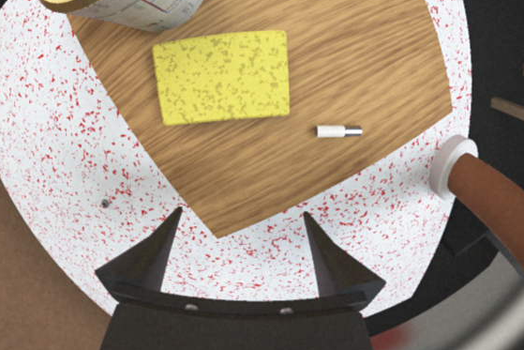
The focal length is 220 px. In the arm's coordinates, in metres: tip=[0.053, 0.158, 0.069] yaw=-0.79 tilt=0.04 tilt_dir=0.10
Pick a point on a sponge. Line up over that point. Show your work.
Sponge: at (222, 77)
Spot straight below the gripper: (242, 159)
Error right in the picture ≈ -0.016 m
Error up in the picture ≈ 0.075 m
Picture right, in the arm's axes = (cos(yaw), sin(yaw)) = (cos(-0.79), sin(-0.79)) = (0.704, -0.710)
Picture up, in the arm's axes = (-sin(yaw), cos(yaw)) = (0.710, 0.704)
Move = error right * picture right + error up * picture up = -0.016 * (0.704, -0.710) + 0.075 * (0.710, 0.704) = (0.042, 0.064) m
New position = tip + move = (0.053, 0.158) + (0.042, 0.064) = (0.095, 0.222) m
Length of the move = sqrt(0.042^2 + 0.064^2) = 0.077 m
Already lined up (within 0.02 m)? 0.077 >= 0.02, so no
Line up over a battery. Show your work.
Battery: at (338, 130)
Spot straight below the gripper: (242, 159)
Error right in the picture ≈ 0.083 m
Error up in the picture ≈ 0.034 m
Picture right, in the arm's axes = (cos(yaw), sin(yaw)) = (cos(-0.79), sin(-0.79)) = (0.704, -0.710)
Picture up, in the arm's axes = (-sin(yaw), cos(yaw)) = (0.710, 0.704)
Move = error right * picture right + error up * picture up = 0.083 * (0.704, -0.710) + 0.034 * (0.710, 0.704) = (0.083, -0.035) m
New position = tip + move = (0.053, 0.158) + (0.083, -0.035) = (0.136, 0.123) m
Length of the move = sqrt(0.083^2 + (-0.035)^2) = 0.090 m
Already lined up (within 0.02 m)? 0.090 >= 0.02, so no
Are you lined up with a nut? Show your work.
Nut: at (105, 203)
Spot straight below the gripper: (242, 159)
Error right in the picture ≈ -0.160 m
Error up in the picture ≈ -0.062 m
Picture right, in the arm's axes = (cos(yaw), sin(yaw)) = (cos(-0.79), sin(-0.79)) = (0.704, -0.710)
Picture up, in the arm's axes = (-sin(yaw), cos(yaw)) = (0.710, 0.704)
Move = error right * picture right + error up * picture up = -0.160 * (0.704, -0.710) + (-0.062) * (0.710, 0.704) = (-0.157, 0.070) m
New position = tip + move = (0.053, 0.158) + (-0.157, 0.070) = (-0.104, 0.228) m
Length of the move = sqrt((-0.157)^2 + 0.070^2) = 0.172 m
Lined up (within 0.02 m)? 0.172 >= 0.02, so no
